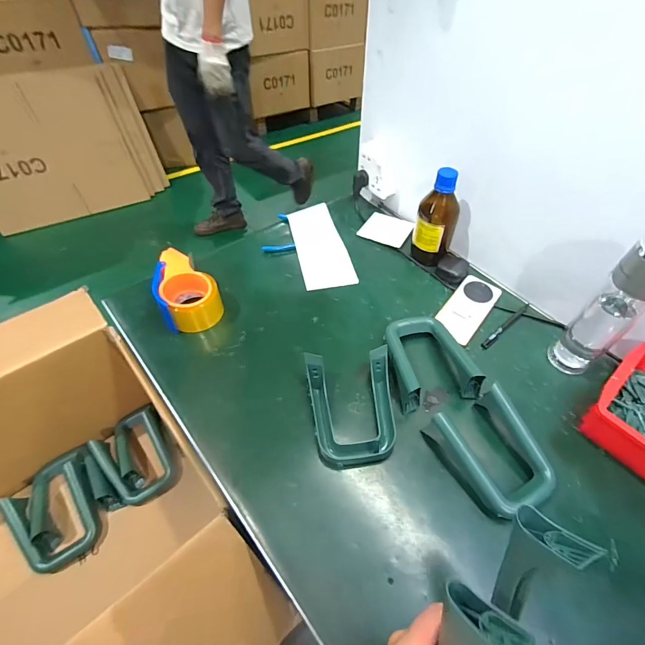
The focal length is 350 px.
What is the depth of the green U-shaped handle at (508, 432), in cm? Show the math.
Opposite edges: (439, 411), (511, 520)
Actual size ≈ 18.0 cm
Size in the image = √((511 − 439)² + (520 − 411)²) = 131 px
Depth = focal length × actual size / size in the image = 350 × 18.0 / 131 = 48.1 cm
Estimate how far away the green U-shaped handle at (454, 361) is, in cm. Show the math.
Opposite edges: (393, 321), (412, 412)
Actual size ≈ 15.1 cm
Size in the image = √((412 − 393)² + (412 − 321)²) = 93 px
Depth = focal length × actual size / size in the image = 350 × 15.1 / 93 = 56.8 cm
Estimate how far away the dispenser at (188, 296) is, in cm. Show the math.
Opposite edges: (174, 248), (175, 333)
Actual size ≈ 15.0 cm
Size in the image = √((175 − 174)² + (333 − 248)²) = 85 px
Depth = focal length × actual size / size in the image = 350 × 15.0 / 85 = 61.8 cm
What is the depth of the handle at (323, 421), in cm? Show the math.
Opposite edges: (320, 356), (331, 468)
Actual size ≈ 16.5 cm
Size in the image = √((331 − 320)² + (468 − 356)²) = 113 px
Depth = focal length × actual size / size in the image = 350 × 16.5 / 113 = 51.1 cm
